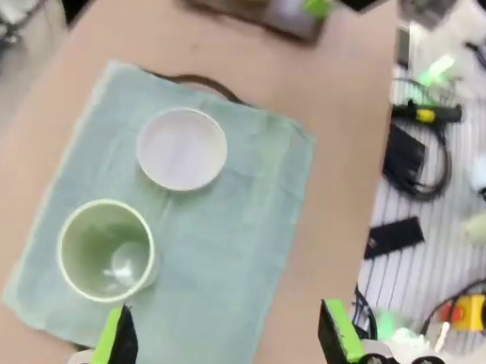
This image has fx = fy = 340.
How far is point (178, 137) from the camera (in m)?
0.463
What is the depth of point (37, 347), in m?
0.384
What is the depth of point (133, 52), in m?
0.504
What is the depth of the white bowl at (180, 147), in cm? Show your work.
Real size ≈ 11.9 cm
Edges: (137, 149), (227, 149)
Size in the image = 227 − 137 = 90 px
Distance = focal length × real size ÷ size in the image = 340 × 11.9 ÷ 90 = 45.0 cm
